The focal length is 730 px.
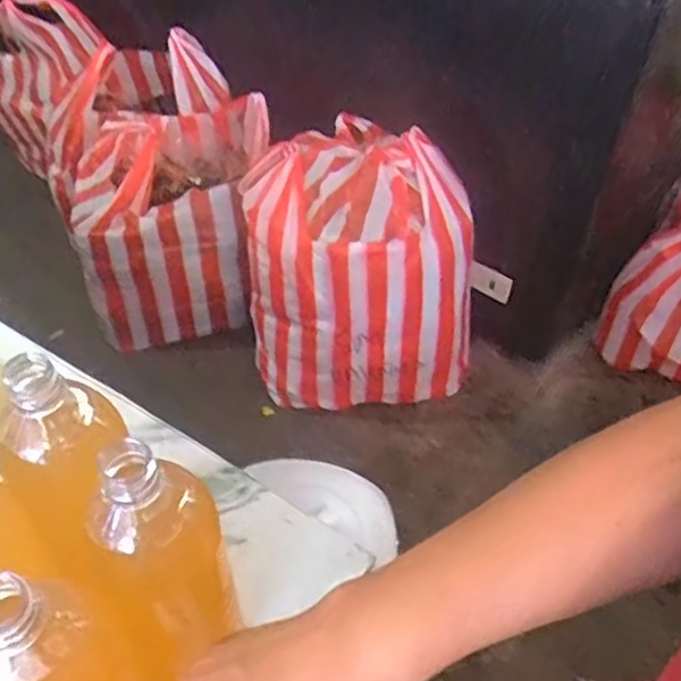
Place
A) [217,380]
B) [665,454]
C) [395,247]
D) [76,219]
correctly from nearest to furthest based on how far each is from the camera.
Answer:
[665,454], [395,247], [76,219], [217,380]

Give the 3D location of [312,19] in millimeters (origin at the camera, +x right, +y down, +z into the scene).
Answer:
(-61, -704, 1601)

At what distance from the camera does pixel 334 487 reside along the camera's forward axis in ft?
3.48

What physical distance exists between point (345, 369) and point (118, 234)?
0.52m

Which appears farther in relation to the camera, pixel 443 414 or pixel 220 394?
pixel 220 394

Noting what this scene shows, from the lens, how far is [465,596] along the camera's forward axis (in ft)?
1.09

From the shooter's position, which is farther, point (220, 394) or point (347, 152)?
point (220, 394)

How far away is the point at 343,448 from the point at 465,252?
537 millimetres

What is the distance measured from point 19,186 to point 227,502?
1903 millimetres

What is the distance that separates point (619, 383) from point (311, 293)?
714 mm

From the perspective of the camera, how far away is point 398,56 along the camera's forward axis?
153.6 centimetres

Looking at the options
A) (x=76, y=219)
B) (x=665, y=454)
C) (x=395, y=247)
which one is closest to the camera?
(x=665, y=454)

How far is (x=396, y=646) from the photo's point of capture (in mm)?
324

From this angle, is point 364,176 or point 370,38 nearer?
point 364,176

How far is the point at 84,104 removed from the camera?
1.60m

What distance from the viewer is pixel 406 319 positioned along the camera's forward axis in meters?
1.39

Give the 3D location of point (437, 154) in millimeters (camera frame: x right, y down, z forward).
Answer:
(175, -334, 1309)

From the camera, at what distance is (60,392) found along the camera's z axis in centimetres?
40.6

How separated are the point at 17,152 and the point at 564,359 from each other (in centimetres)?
159.2

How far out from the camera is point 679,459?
0.32m

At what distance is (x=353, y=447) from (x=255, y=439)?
0.31 m

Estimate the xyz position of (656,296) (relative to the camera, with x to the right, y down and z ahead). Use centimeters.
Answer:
(64.2, -8.9, 147.1)

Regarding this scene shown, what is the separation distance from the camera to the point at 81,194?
1.53 m
